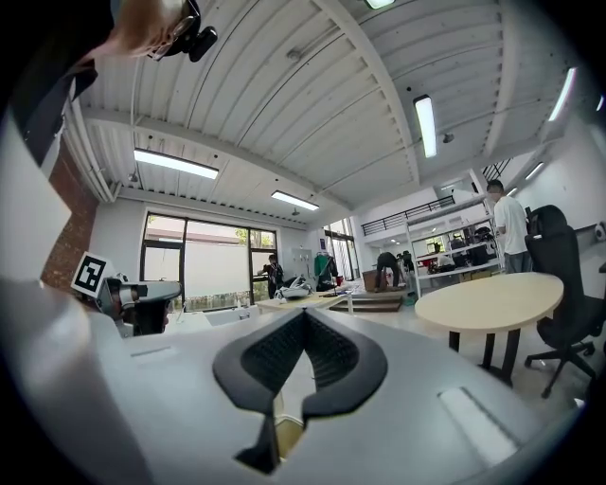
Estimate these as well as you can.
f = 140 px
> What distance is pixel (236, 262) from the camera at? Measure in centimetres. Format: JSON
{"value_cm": 341.2}
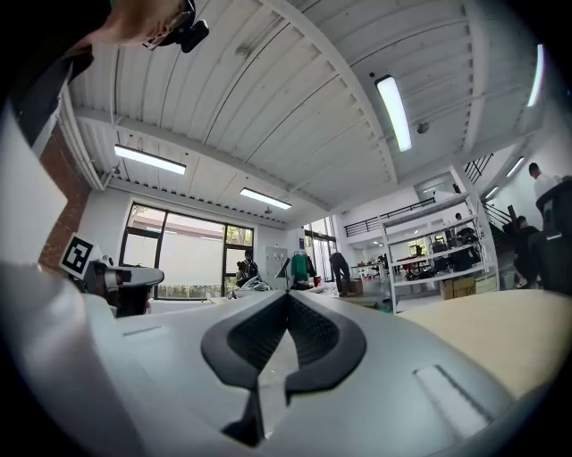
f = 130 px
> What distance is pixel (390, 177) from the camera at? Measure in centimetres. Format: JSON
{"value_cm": 253.6}
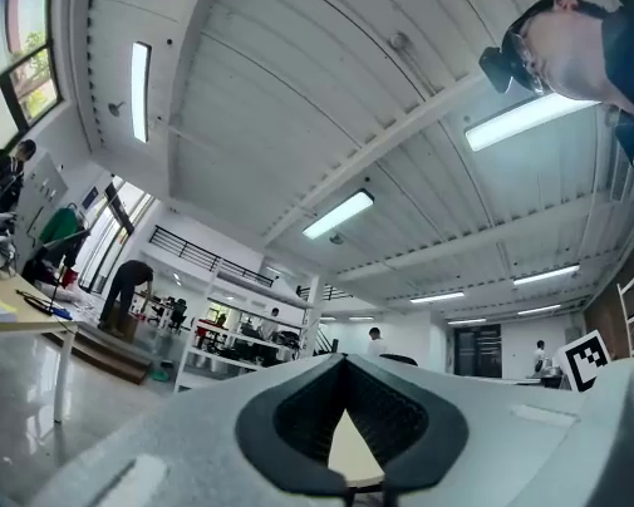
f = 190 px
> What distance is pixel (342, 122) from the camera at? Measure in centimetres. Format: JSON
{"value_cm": 149.7}
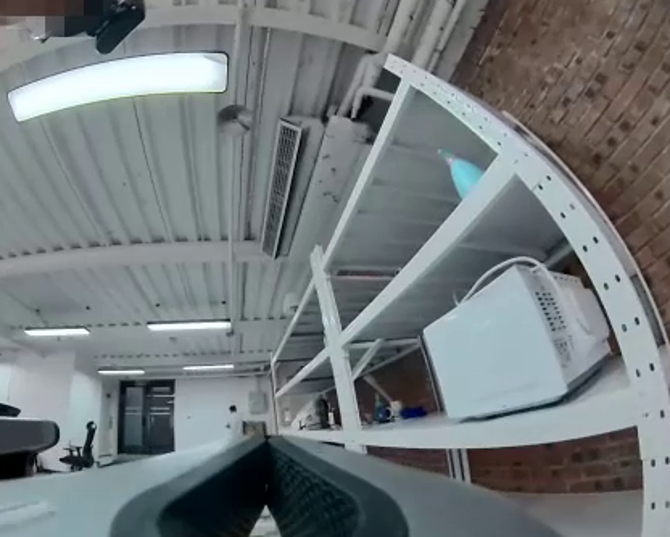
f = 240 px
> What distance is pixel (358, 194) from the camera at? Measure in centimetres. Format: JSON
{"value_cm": 94.2}
